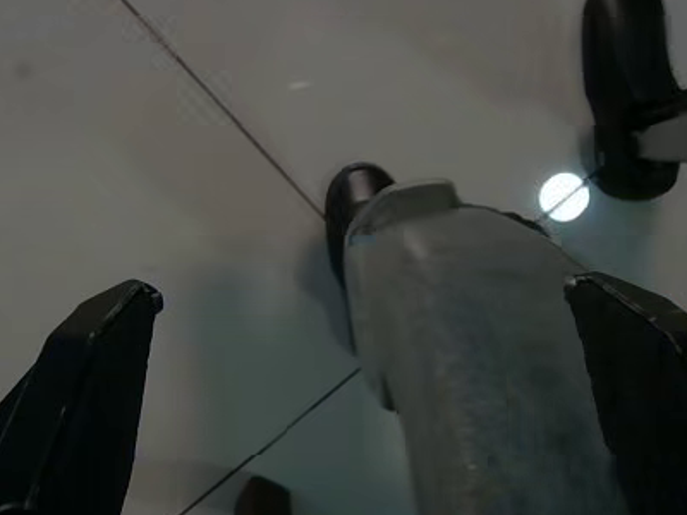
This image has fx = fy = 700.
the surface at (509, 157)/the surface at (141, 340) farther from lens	The surface at (509, 157).
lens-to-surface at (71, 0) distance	54 cm.
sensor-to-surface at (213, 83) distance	58 cm.
